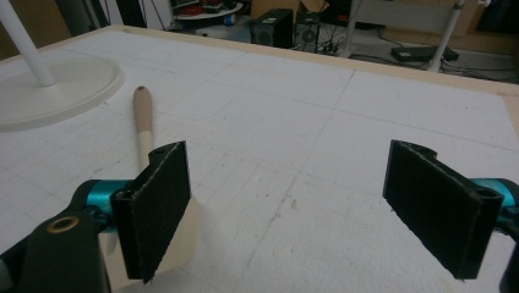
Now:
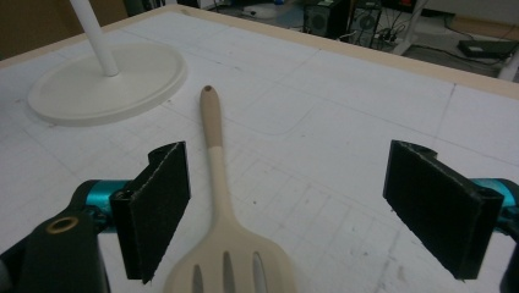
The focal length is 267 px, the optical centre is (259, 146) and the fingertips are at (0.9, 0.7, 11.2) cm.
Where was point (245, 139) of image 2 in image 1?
[173, 126]
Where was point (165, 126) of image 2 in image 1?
[100, 123]
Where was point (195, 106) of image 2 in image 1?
[129, 105]
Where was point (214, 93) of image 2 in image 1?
[147, 92]
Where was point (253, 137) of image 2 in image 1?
[181, 123]
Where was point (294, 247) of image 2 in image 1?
[209, 198]
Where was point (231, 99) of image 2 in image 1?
[164, 96]
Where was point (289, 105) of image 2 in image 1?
[215, 97]
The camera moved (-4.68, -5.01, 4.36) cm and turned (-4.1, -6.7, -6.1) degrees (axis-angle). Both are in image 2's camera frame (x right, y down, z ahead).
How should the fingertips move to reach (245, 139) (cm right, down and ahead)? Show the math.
In image 1: (173, 126)
Lens distortion: small
With the camera's turn undone = (173, 126) rotated by (4.1, 6.7, 6.1) degrees = (209, 100)
Disparity in y = 100 − 139 = -39 px
Pixels from centre = 100 − 146 = -46 px
Depth = (focal length × move down − pixels from centre × move ahead) ÷ disparity = (267 × (-5.01) − (-46) × 4.36) ÷ (-39) = (-1337.67 − (-200.56)) ÷ (-39) = -1137.11 ÷ (-39) = 29.2 cm
Right of the camera = (x − centre x) × depth ÷ focal length = (245 − 259) × 29.2 ÷ 267 = -1.5 cm
Down from the camera = (y − centre y) × depth ÷ focal length = (139 − 146) × 29.2 ÷ 267 = -0.8 cm
Offset = (right, down, depth) − fingertips = (-1.5, -0.8, 29.2) − (0.9, 0.7, 11.2) = (-2.4, -1.5, 18.0) cm
Is that point where the fingertips would close? no
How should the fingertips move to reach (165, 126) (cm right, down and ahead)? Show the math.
In image 1: (100, 123)
Lens distortion: small
With the camera's turn undone = (100, 123) rotated by (4.1, 6.7, 6.1) degrees = (142, 91)
Disparity in y = 91 − 126 = -35 px
Pixels from centre = 91 − 146 = -55 px
Depth = (focal length × move down − pixels from centre × move ahead) ÷ disparity = (267 × (-5.01) − (-55) × 4.36) ÷ (-35) = (-1337.67 − (-239.8)) ÷ (-35) = -1097.87 ÷ (-35) = 31.4 cm
Right of the camera = (x − centre x) × depth ÷ focal length = (165 − 259) × 31.4 ÷ 267 = -11.1 cm
Down from the camera = (y − centre y) × depth ÷ focal length = (126 − 146) × 31.4 ÷ 267 = -2.4 cm
Offset = (right, down, depth) − fingertips = (-11.1, -2.4, 31.4) − (0.9, 0.7, 11.2) = (-12.0, -3.1, 20.2) cm
Is that point where the fingertips would close? no
